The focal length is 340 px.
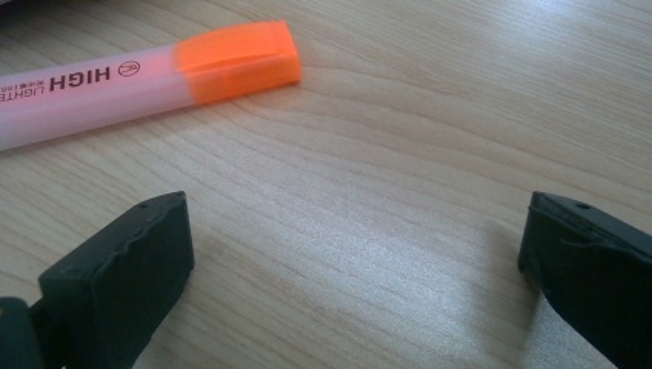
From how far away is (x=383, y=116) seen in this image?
0.395ft

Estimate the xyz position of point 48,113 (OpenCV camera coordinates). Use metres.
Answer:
(-0.088, -0.023, 0.105)

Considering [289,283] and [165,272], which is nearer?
[165,272]

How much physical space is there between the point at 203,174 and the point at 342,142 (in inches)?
1.87

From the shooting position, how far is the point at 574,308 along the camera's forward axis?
70 millimetres

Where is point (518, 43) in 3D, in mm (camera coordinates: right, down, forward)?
(80, -58, 136)

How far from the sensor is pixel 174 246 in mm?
75

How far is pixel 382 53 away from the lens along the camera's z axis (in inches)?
5.29

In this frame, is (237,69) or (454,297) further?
(237,69)

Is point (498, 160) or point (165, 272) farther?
point (498, 160)

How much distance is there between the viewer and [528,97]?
0.124 metres

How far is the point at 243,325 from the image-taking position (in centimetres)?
9.0

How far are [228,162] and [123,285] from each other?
0.192 feet

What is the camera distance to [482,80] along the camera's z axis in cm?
12.8

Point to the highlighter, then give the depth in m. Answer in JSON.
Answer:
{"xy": [146, 76], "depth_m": 0.110}

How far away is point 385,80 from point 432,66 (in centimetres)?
2.1

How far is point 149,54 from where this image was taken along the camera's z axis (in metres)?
0.115
